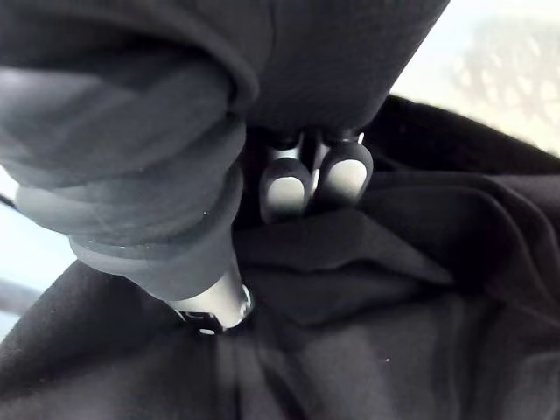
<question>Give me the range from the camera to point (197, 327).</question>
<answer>8.9 centimeters</answer>
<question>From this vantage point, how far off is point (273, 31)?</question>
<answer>5.1 centimeters</answer>
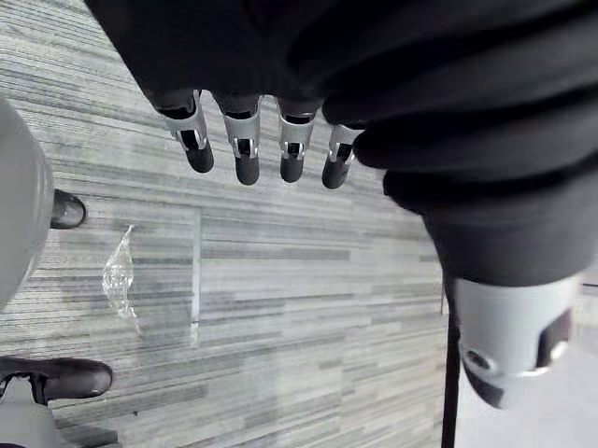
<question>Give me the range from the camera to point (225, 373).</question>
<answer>69.5 centimeters</answer>
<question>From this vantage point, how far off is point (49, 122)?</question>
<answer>52.2 centimeters</answer>
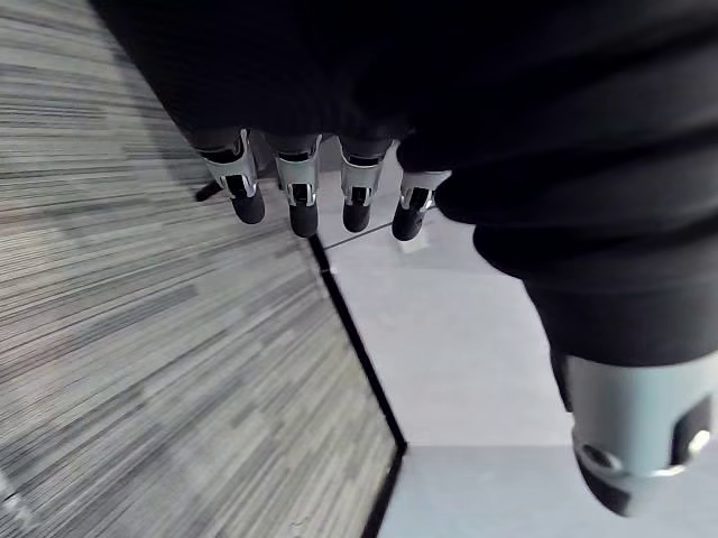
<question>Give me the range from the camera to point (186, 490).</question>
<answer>68.8 centimeters</answer>
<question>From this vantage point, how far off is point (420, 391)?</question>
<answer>139.9 centimeters</answer>
